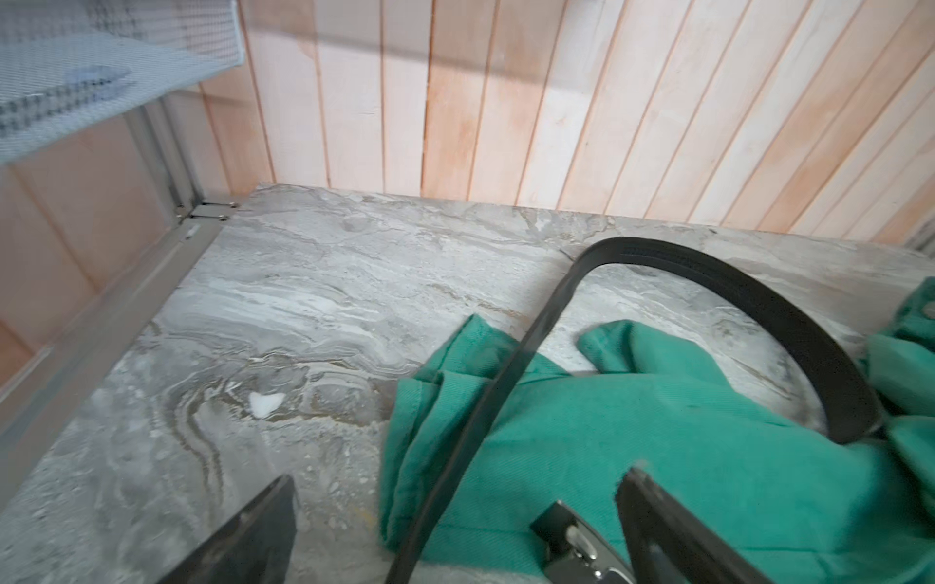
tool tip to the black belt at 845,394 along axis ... 14.1 centimeters
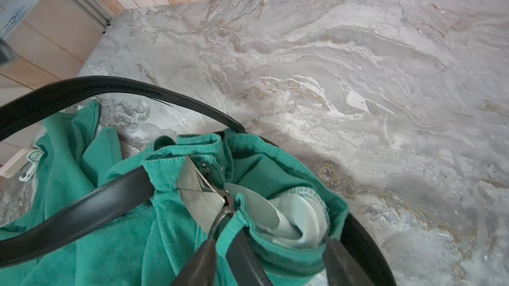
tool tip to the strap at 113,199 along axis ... 8.2 centimeters
